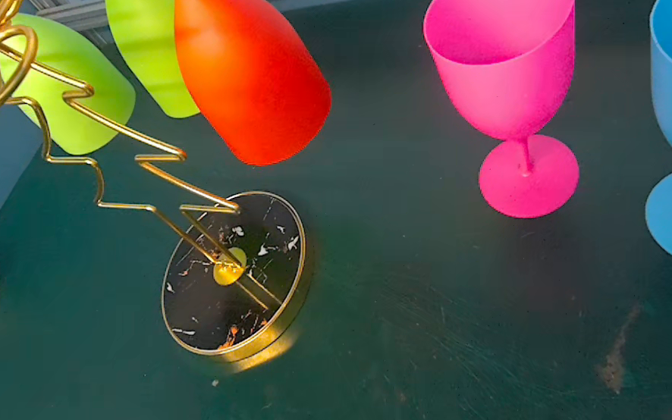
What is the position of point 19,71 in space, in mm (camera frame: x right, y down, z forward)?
(-158, -65, 246)

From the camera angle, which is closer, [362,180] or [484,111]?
[484,111]

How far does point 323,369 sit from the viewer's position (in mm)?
408

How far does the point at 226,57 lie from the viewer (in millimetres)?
285

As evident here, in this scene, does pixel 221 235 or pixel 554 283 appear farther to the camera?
pixel 221 235

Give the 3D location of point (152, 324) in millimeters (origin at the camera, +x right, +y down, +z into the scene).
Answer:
(-184, 106, 505)

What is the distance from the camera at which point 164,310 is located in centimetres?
48.3

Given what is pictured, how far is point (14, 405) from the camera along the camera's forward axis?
52.9cm

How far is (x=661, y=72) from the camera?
247 millimetres

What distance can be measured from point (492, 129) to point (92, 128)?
267 mm

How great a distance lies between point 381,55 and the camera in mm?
563

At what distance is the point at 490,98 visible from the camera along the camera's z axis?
0.986ft

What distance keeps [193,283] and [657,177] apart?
39.3 cm

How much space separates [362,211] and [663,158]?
0.235m

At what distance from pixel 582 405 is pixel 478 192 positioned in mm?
168

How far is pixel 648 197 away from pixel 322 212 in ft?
0.859

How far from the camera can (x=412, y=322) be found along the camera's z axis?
0.399 meters

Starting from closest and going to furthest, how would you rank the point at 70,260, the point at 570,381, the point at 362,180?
the point at 570,381 < the point at 362,180 < the point at 70,260

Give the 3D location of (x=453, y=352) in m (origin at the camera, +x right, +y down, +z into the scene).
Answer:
(0.085, 0.095, 0.376)

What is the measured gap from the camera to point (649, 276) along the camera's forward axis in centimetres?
34.9

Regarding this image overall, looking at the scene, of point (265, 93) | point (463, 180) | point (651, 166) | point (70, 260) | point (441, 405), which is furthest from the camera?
point (70, 260)

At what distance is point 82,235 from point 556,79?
1.848 ft

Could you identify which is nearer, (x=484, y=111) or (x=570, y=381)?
(x=484, y=111)
